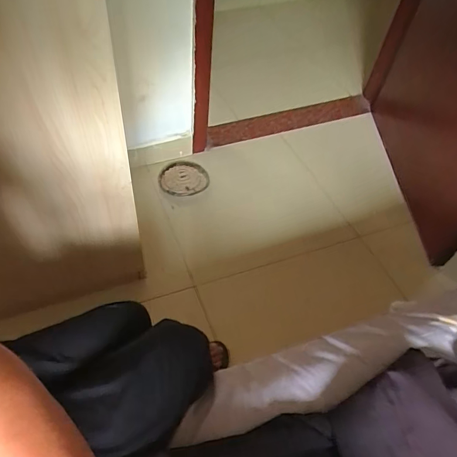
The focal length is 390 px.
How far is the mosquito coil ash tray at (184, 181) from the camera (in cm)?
144.7
